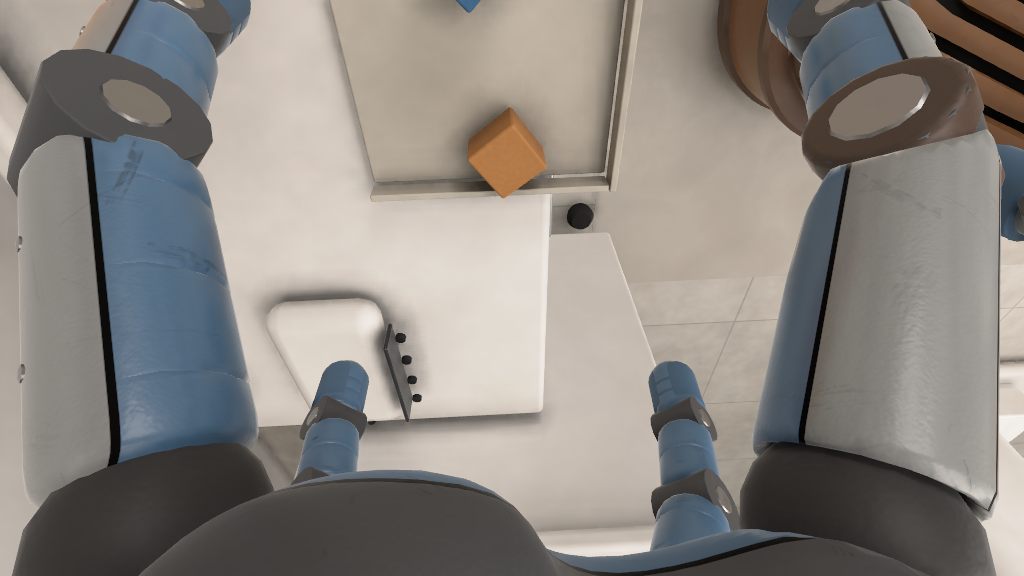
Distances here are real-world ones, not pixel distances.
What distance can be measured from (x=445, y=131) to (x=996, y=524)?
248.9cm

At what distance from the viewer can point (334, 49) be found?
1.467 feet

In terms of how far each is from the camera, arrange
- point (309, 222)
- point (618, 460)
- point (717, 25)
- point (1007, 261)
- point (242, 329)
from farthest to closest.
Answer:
point (1007, 261)
point (717, 25)
point (618, 460)
point (242, 329)
point (309, 222)

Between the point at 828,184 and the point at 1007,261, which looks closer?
the point at 828,184

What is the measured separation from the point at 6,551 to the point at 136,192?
1.776m

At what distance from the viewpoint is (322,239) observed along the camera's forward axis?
59.3 cm

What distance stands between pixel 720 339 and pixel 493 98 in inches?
72.40

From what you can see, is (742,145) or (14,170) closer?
(14,170)

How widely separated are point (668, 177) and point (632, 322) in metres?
0.613

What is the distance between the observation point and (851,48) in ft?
0.273

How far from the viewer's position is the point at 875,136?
0.069 metres

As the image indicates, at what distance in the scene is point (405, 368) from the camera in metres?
0.772

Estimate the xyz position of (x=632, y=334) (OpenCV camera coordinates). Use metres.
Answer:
(0.278, 0.107, 1.058)

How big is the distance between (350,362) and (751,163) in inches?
60.69

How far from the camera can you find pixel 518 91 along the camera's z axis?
47.0 cm

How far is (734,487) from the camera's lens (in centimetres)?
298.0

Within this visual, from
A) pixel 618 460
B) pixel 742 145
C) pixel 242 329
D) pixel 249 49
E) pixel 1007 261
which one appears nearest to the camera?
pixel 249 49

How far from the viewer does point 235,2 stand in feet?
0.363

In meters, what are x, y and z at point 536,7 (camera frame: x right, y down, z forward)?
(0.023, -0.258, 0.422)

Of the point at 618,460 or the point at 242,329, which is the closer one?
the point at 242,329

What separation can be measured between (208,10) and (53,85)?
1.89 inches

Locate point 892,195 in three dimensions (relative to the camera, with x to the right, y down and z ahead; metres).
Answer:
(0.051, -0.012, 0.061)

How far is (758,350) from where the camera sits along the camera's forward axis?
2064mm
